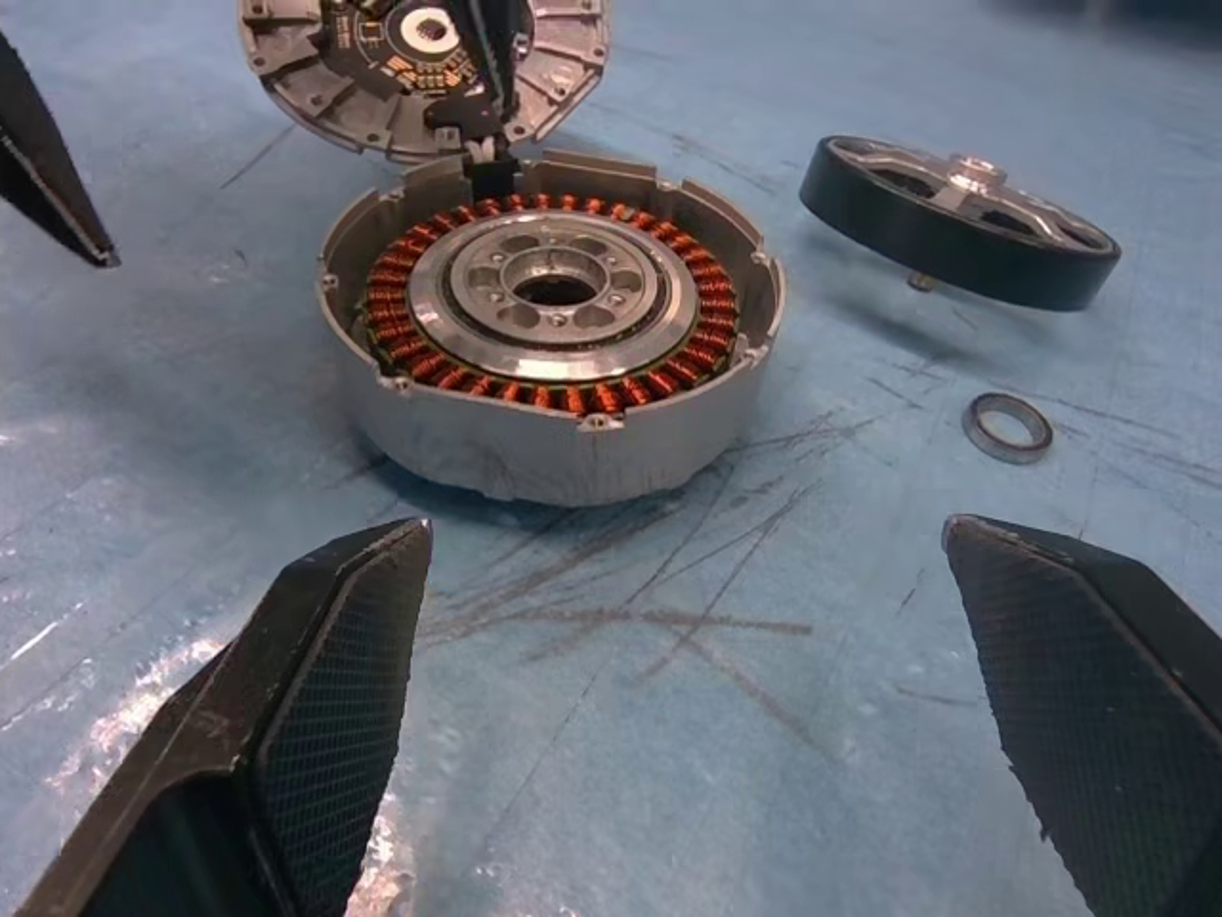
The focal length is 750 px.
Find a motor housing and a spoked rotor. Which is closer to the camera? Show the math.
Motor housing: pixel (552, 337), depth ≈ 14.7 cm
Spoked rotor: pixel (957, 222), depth ≈ 17.2 cm
Compare the depths: 14.7 < 17.2
Closer: motor housing
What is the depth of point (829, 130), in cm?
27.8
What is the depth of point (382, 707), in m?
0.083
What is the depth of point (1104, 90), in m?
0.325
